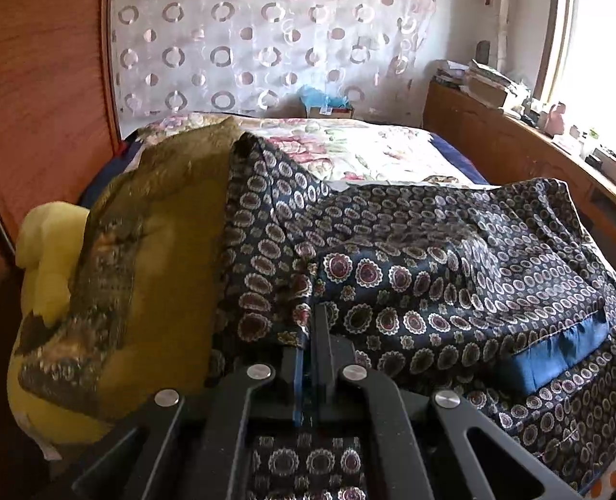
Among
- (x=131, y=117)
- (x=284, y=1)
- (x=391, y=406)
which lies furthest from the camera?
(x=131, y=117)

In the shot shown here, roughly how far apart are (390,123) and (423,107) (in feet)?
1.05

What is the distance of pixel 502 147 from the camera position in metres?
1.41

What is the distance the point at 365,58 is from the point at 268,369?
2.14 m

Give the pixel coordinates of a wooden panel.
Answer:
(26,111)

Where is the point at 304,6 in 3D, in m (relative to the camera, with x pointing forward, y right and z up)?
(1.397, -0.020, 1.524)

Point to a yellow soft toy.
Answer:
[50,256]

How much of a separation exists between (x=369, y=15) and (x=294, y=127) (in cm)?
113.2

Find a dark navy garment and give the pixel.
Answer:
(435, 256)

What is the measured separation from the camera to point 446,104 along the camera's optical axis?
179.4 centimetres

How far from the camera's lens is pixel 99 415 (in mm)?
104

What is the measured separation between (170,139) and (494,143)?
1.81 meters

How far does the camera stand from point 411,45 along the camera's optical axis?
1.65m

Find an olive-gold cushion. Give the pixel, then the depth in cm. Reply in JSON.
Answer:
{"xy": [147, 256], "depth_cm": 18.6}

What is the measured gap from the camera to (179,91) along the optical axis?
5.206 feet

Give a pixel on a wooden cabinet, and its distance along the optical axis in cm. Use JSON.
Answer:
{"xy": [532, 159], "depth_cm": 121.9}

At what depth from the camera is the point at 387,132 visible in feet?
4.31

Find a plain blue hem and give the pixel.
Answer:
(551, 356)

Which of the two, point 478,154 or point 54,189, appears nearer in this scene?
point 54,189

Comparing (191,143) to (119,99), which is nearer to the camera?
(191,143)

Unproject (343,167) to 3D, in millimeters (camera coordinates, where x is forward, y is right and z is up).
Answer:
(993, 123, 285)

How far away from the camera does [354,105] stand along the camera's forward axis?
1.92 m

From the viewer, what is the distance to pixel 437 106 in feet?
6.17
